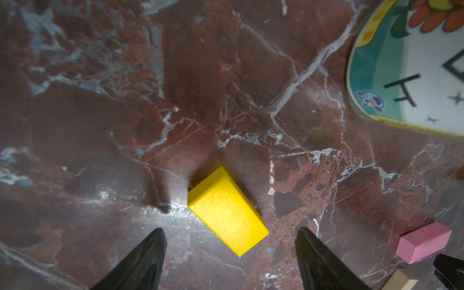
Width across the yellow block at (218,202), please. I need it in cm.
3.0 centimetres
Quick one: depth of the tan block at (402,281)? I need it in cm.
22.1 centimetres
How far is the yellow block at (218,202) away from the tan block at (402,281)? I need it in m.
0.304 metres
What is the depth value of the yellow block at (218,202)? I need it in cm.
10.0 centimetres
